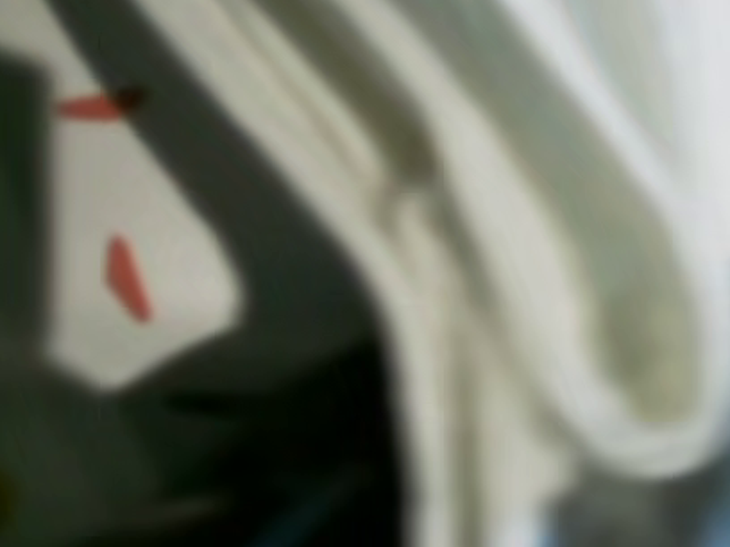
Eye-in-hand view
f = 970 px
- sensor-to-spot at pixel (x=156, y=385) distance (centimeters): 10.5
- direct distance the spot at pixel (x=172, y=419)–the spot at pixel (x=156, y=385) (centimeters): 0.4
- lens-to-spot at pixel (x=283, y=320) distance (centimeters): 10.2
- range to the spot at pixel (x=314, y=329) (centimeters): 10.2
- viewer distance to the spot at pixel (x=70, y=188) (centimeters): 10.6
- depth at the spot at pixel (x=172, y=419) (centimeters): 10.4
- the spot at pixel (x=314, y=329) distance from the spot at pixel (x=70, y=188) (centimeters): 2.5
